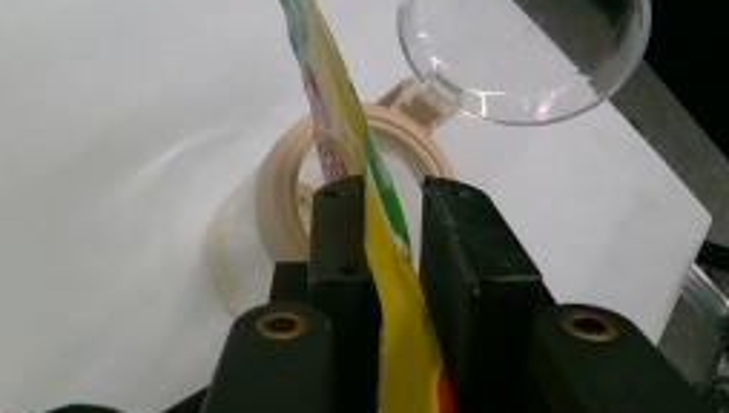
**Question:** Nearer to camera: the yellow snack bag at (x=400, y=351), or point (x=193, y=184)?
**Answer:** yellow snack bag at (x=400, y=351)

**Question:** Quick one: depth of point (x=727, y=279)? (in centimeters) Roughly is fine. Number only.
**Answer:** 149

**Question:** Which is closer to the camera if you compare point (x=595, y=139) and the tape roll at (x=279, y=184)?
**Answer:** tape roll at (x=279, y=184)

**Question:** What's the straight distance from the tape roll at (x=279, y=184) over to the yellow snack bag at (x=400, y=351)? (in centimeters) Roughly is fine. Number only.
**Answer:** 13

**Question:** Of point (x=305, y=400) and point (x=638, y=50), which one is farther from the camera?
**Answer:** point (x=638, y=50)

